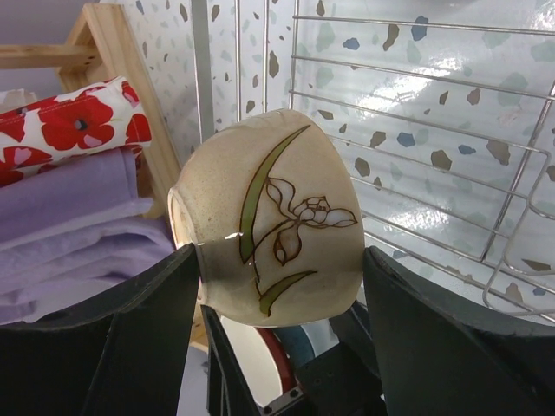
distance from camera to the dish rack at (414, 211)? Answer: approx. 29.6 centimeters
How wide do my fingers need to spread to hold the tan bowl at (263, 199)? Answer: approx. 7.0 centimeters
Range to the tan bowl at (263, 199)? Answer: approx. 13.5 centimeters
